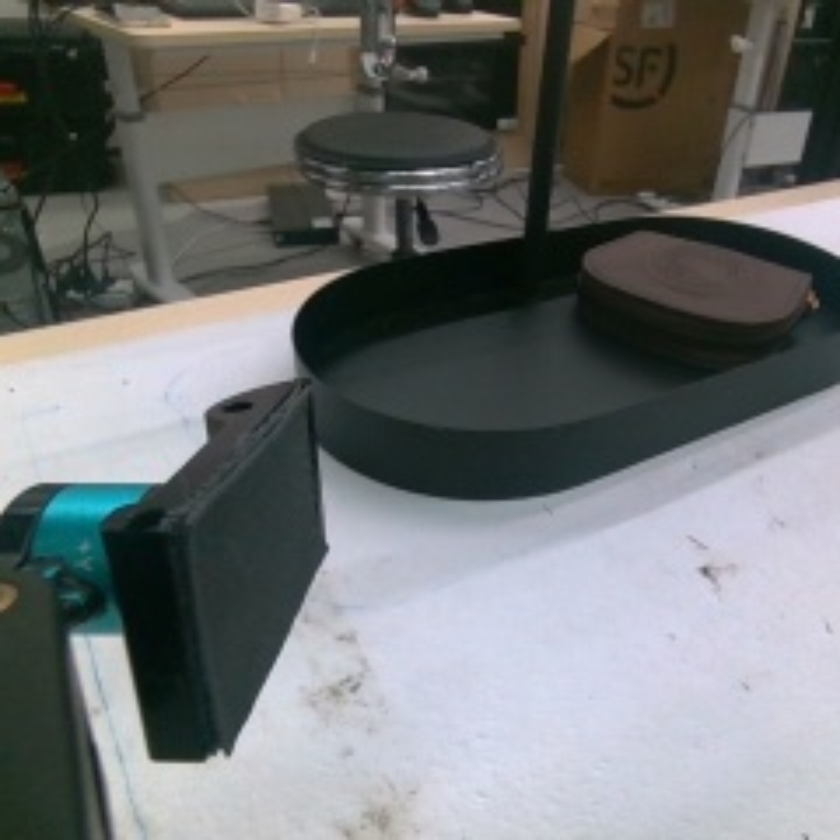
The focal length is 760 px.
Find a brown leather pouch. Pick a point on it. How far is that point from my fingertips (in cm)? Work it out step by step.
Where the fingertips would meet: at (583, 470), depth: about 11.4 cm
Brown leather pouch: at (691, 299), depth: about 35.5 cm
Ahead = object depth - fingertip depth = 35.5 - 11.4 = 24.1 cm
Right of the fingertips: about 7.1 cm
Down from the fingertips: about -6.4 cm
Straight-line distance = sqrt(ahead^2 + right^2 + down^2) = sqrt(24.1^2 + 7.1^2 + (-6.4)^2) = 25.9 cm
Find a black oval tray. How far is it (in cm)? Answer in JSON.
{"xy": [477, 400], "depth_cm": 32.3}
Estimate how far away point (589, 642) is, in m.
0.22
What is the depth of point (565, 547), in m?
0.25
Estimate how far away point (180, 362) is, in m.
0.34
